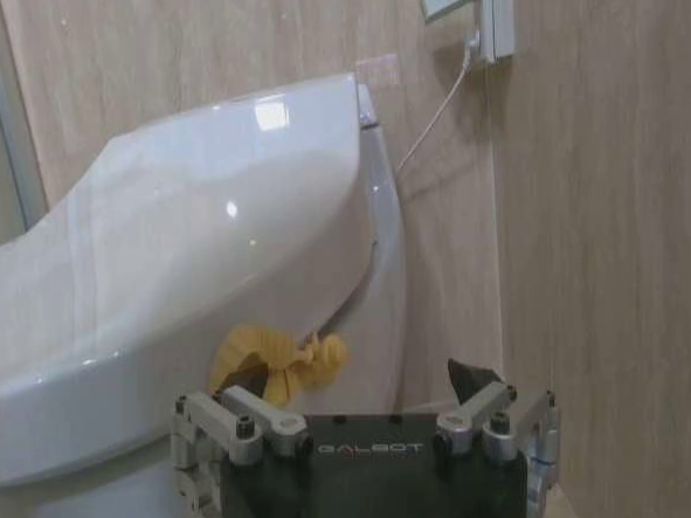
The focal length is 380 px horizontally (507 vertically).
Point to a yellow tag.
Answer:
(278, 361)

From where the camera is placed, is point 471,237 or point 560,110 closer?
point 560,110

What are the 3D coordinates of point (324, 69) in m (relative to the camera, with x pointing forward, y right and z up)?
(0.812, -0.045, 0.305)

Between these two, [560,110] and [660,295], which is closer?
[660,295]

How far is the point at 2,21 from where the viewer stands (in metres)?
0.817

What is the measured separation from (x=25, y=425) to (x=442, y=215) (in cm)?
75.1

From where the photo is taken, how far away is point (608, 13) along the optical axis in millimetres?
447

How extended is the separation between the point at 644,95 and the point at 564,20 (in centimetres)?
17.5

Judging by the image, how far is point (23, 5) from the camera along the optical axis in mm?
813

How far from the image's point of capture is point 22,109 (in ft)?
2.731

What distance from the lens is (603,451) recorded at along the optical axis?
0.548 m

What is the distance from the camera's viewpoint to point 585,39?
49.5 centimetres

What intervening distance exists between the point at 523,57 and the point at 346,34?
35.5 cm

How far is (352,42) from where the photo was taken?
808mm

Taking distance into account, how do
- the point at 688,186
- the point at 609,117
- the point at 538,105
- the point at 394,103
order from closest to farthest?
the point at 688,186
the point at 609,117
the point at 538,105
the point at 394,103

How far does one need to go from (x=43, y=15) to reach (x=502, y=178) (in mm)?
1017

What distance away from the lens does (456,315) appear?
2.777 feet

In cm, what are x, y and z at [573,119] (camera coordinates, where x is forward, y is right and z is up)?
(53.8, 32.5, 14.9)
